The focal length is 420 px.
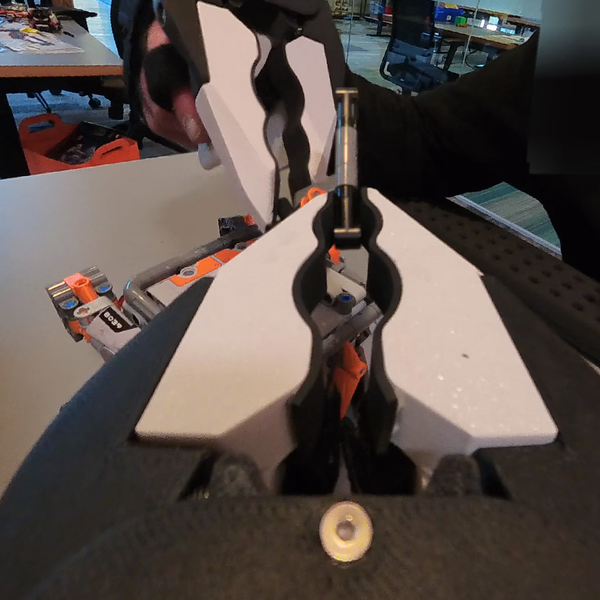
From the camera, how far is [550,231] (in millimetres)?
1976

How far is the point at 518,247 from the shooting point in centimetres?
41.7

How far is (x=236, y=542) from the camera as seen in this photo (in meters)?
0.054

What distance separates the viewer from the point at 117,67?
136.0 cm

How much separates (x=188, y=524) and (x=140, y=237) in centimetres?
41.3

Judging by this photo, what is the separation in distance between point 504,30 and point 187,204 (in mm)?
3495

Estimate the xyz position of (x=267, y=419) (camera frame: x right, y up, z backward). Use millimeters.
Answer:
(-4, -18, -71)

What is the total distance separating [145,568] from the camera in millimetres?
54

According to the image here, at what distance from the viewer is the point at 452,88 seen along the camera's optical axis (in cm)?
41.3

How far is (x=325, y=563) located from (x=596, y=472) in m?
0.039

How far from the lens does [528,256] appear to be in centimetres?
40.5

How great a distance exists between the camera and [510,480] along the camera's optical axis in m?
0.059

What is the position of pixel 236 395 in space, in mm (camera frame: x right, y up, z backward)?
(-9, -15, -74)

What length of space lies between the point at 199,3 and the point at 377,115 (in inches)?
10.87

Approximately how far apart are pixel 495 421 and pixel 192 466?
4.5cm

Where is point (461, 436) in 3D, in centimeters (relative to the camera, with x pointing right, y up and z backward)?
(2.5, -2.0, -6.5)

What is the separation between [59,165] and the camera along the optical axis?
5.312 feet
